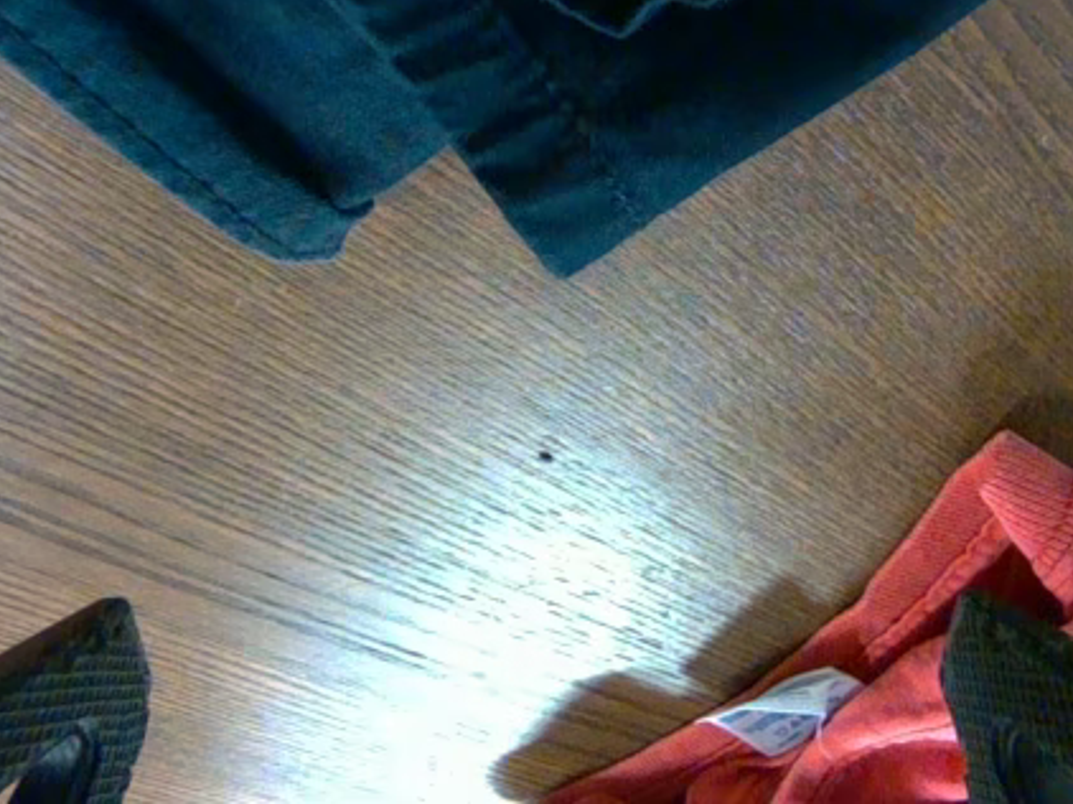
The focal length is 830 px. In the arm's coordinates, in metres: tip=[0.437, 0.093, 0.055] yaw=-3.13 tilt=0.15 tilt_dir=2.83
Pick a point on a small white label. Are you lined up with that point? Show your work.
Small white label: pixel (779, 718)
Where the gripper would land: (496, 364)
Offset right in the image ≈ 0.067 m
Offset up in the image ≈ -0.103 m
Image right, in the arm's axes = (cos(yaw), sin(yaw)) = (cos(-3.13), sin(-3.13)) = (-1.000, -0.012)
Image up, in the arm's axes = (-sin(yaw), cos(yaw)) = (0.012, -1.000)
Move = offset right × image right + offset up × image up = 0.067 × (-1.000, -0.012) + (-0.103) × (0.012, -1.000) = (-0.068, 0.102) m
Goal = tip + move = (0.437, 0.093) + (-0.068, 0.102) = (0.369, 0.195) m
Distance to move = √((-0.068)² + 0.102²) = 0.123 m
Lined up (within 0.02 m)? 0.123 ≥ 0.02, so no
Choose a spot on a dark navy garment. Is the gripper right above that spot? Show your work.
Dark navy garment: pixel (291, 36)
Where the gripper would land: (496, 364)
Offset right in the image ≈ -0.023 m
Offset up in the image ≈ 0.062 m
Image right, in the arm's axes = (cos(yaw), sin(yaw)) = (cos(-3.13), sin(-3.13)) = (-1.000, -0.012)
Image up, in the arm's axes = (-sin(yaw), cos(yaw)) = (0.012, -1.000)
Move = offset right × image right + offset up × image up = -0.023 × (-1.000, -0.012) + 0.062 × (0.012, -1.000) = (0.024, -0.062) m
Goal = tip + move = (0.437, 0.093) + (0.024, -0.062) = (0.461, 0.031) m
Distance to move = √(0.024² + (-0.062)²) = 0.066 m
Lined up (within 0.02 m)? 0.066 ≥ 0.02, so no
